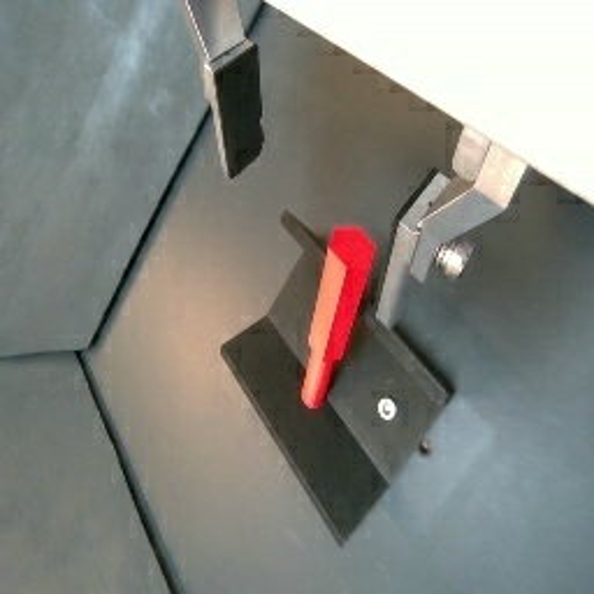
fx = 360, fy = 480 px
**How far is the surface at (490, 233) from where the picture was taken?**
20.9 cm

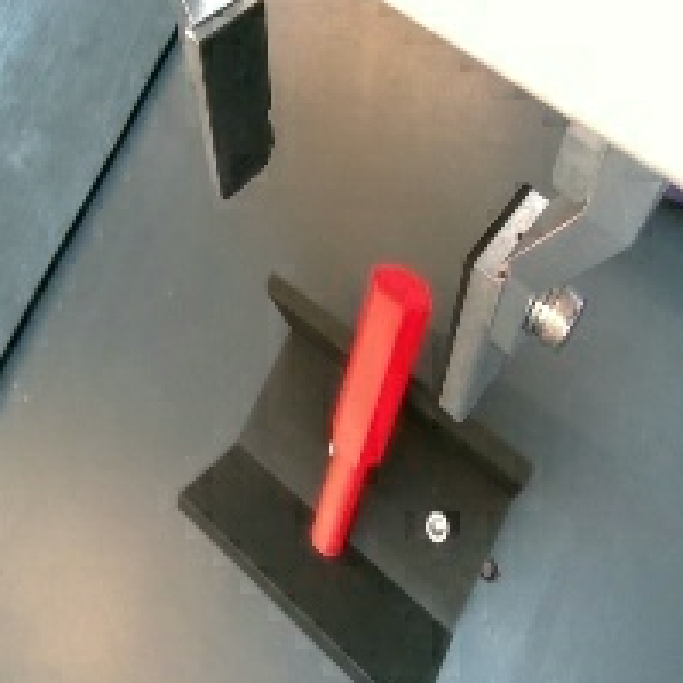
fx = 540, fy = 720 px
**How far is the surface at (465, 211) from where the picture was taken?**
27.1 cm

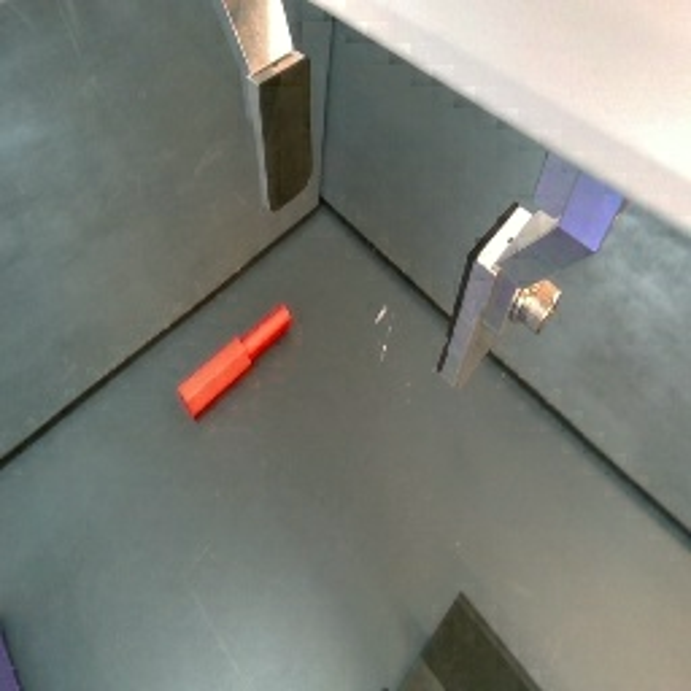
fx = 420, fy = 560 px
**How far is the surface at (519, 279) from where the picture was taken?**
10.4 cm

